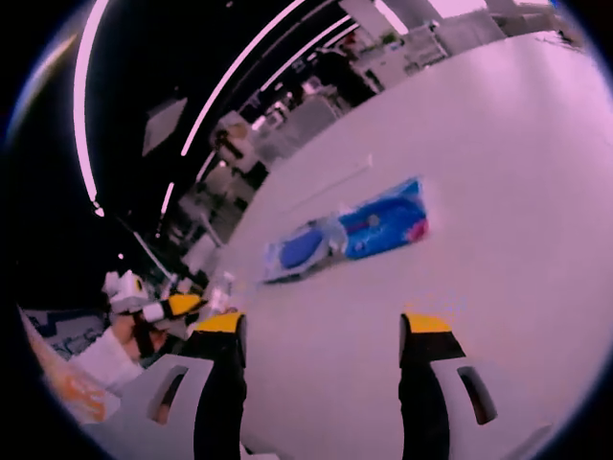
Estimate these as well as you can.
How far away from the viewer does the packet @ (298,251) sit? 37.8 centimetres.
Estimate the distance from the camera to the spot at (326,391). 17.1 centimetres.
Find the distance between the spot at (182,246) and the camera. 439.8 centimetres.
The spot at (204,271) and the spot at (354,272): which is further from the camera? The spot at (204,271).
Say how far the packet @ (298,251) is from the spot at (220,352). 31.6 centimetres.
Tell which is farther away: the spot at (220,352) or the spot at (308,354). The spot at (308,354).
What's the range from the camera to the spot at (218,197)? 460.8 centimetres.
